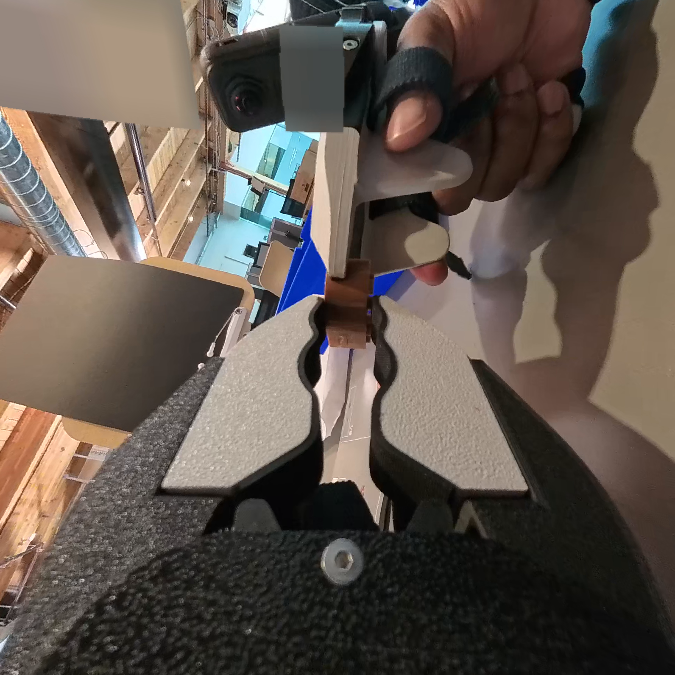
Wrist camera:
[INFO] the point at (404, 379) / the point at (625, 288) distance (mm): 105
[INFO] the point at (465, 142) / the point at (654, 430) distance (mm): 141
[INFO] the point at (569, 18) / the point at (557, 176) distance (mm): 68
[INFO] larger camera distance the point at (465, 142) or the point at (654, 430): point at (465, 142)
